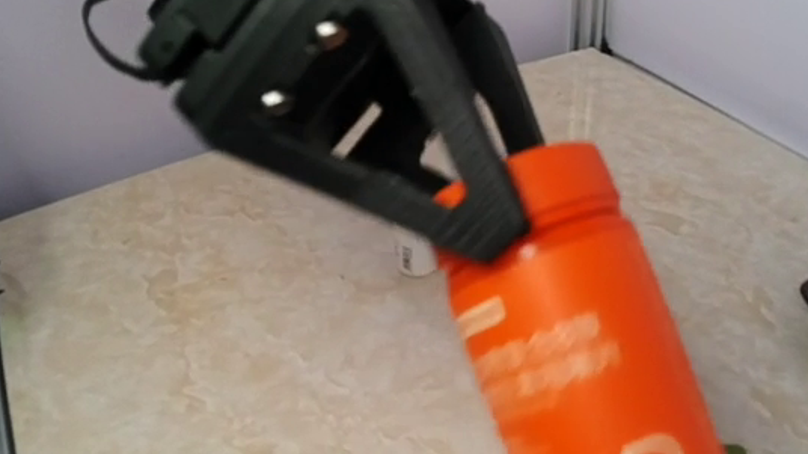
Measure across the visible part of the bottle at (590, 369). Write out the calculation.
Real size ≈ 4.8 cm
Endpoints: (492, 409), (678, 334)
Apparent size = √((678 − 492)² + (409 − 334)²) = 201 px
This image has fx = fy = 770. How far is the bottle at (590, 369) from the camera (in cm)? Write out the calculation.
Distance from the camera = focal length × real size / apparent size = 770 × 4.8 / 201 = 18.4 cm
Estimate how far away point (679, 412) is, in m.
0.169
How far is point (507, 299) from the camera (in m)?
0.175
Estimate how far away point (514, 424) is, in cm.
17.9
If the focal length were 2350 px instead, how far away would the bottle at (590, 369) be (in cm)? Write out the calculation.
Distance from the camera = focal length × real size / apparent size = 2350 × 4.8 / 201 = 56.1 cm
